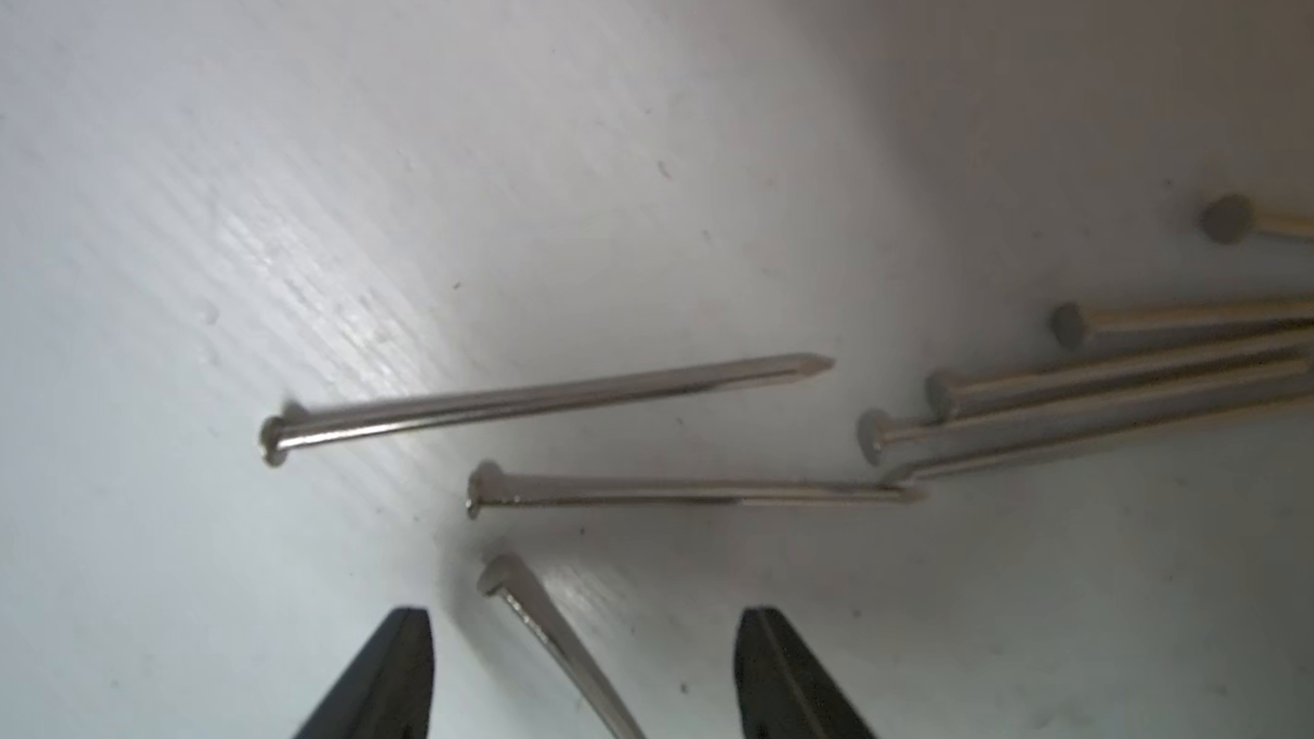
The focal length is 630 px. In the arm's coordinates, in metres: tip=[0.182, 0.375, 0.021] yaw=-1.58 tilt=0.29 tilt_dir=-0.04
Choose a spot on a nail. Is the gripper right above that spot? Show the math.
Nail: pixel (296, 427)
Spot straight below the gripper: (583, 598)
Gap right in the image ≈ -0.045 m
Gap up in the image ≈ 0.029 m
Image right, in the arm's axes = (cos(yaw), sin(yaw)) = (cos(-1.58), sin(-1.58)) = (-0.009, -1.000)
Image up, in the arm's axes = (-sin(yaw), cos(yaw)) = (1.000, -0.009)
Move = gap right * image right + gap up * image up = -0.045 * (-0.009, -1.000) + 0.029 * (1.000, -0.009) = (0.029, 0.045) m
New position = tip + move = (0.182, 0.375) + (0.029, 0.045) = (0.211, 0.420) m
Length of the move = sqrt(0.029^2 + 0.045^2) = 0.054 m
Lined up (within 0.02 m)? 0.054 >= 0.02, so no
